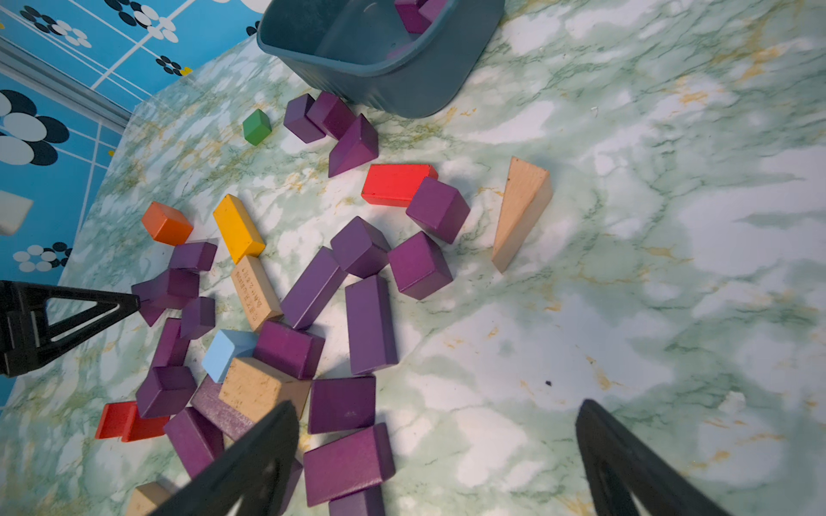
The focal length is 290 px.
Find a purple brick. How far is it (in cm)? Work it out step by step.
Position in the image: (374, 355)
Edges: (347, 327), (392, 321)
Size in pixels = √((392 − 347)² + (327 − 321)²) = 45 px
True size ≈ 3.2 cm
Depth = focal length × true size / size in pixels = 290 × 3.2 / 45 = 20.6 cm
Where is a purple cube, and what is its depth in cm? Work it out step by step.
Position in the image: (420, 269)
Edges: (403, 242), (433, 292)
Size in pixels = √((433 − 403)² + (292 − 242)²) = 58 px
True size ≈ 3.7 cm
Depth = focal length × true size / size in pixels = 290 × 3.7 / 58 = 18.5 cm
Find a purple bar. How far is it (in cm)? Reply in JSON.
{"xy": [196, 437], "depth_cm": 22.6}
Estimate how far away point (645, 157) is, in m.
0.177
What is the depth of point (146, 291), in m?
0.304
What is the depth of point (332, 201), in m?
0.273
